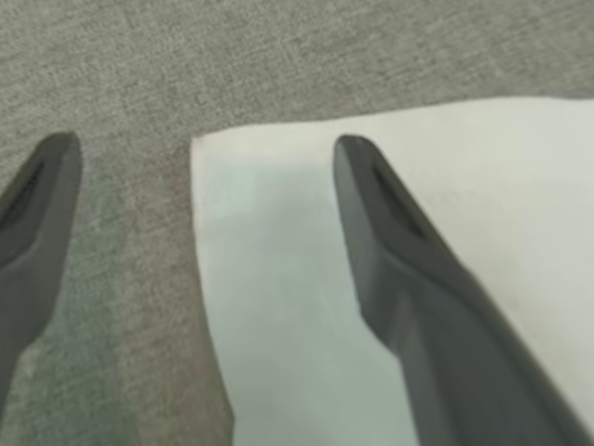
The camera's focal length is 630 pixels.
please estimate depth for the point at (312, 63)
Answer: ~0.126 m
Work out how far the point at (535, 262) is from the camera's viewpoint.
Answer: ~0.123 m
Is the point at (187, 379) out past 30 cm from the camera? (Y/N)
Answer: N
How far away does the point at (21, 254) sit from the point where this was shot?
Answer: ~0.077 m
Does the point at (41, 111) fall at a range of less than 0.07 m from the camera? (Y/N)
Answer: N
